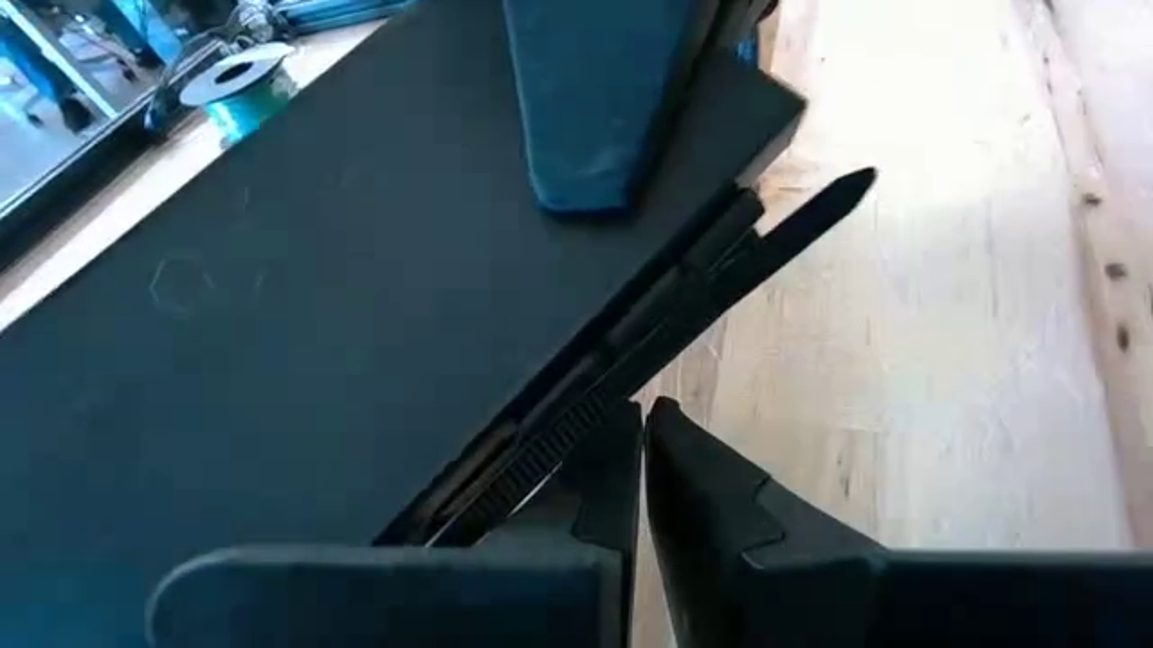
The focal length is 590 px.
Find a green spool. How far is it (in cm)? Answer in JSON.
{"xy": [242, 90], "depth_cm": 32.5}
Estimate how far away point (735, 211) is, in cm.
7.4
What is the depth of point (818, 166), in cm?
20.0
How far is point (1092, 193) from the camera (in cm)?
16.0
